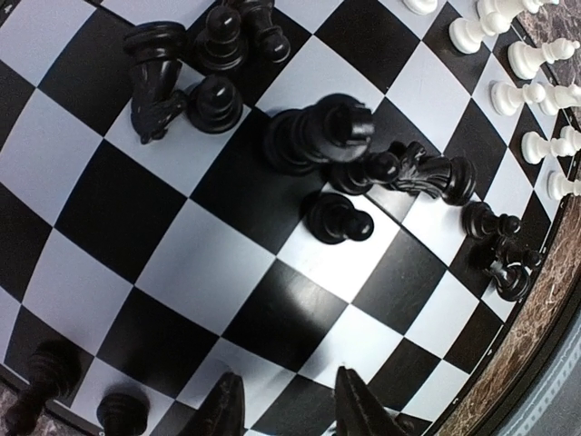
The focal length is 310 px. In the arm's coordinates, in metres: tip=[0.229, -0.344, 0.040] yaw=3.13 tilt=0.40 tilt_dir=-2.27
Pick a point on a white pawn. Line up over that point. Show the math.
White pawn: pixel (507, 97)
Spot straight below the gripper: (283, 371)
Error right in the image ≈ 0.098 m
Error up in the image ≈ 0.102 m
Image right, in the arm's axes = (cos(yaw), sin(yaw)) = (cos(3.13), sin(3.13)) = (-1.000, 0.012)
Image up, in the arm's axes = (-sin(yaw), cos(yaw)) = (-0.012, -1.000)
Move = error right · image right + error up · image up = 0.098 · (-1.000, 0.012) + 0.102 · (-0.012, -1.000) = (-0.099, -0.101) m
New position = tip + move = (0.229, -0.344) + (-0.099, -0.101) = (0.130, -0.445) m
Distance to move = √((-0.099)² + (-0.101)²) = 0.141 m
Already lined up (within 0.02 m)? 0.141 ≥ 0.02, so no
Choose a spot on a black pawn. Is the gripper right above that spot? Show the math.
Black pawn: pixel (333, 220)
Spot straight below the gripper: (283, 371)
Error right in the image ≈ 0.012 m
Error up in the image ≈ 0.053 m
Image right, in the arm's axes = (cos(yaw), sin(yaw)) = (cos(3.13), sin(3.13)) = (-1.000, 0.012)
Image up, in the arm's axes = (-sin(yaw), cos(yaw)) = (-0.012, -1.000)
Move = error right · image right + error up · image up = 0.012 · (-1.000, 0.012) + 0.053 · (-0.012, -1.000) = (-0.013, -0.053) m
New position = tip + move = (0.229, -0.344) + (-0.013, -0.053) = (0.216, -0.397) m
Distance to move = √((-0.013)² + (-0.053)²) = 0.055 m
Lined up (within 0.02 m)? 0.055 ≥ 0.02, so no
